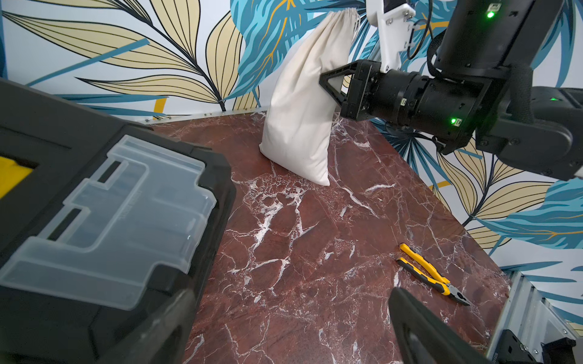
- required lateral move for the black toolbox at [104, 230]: Left.
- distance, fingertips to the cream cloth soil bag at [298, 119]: 12.8 inches.
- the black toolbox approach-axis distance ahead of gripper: 2.3 inches.
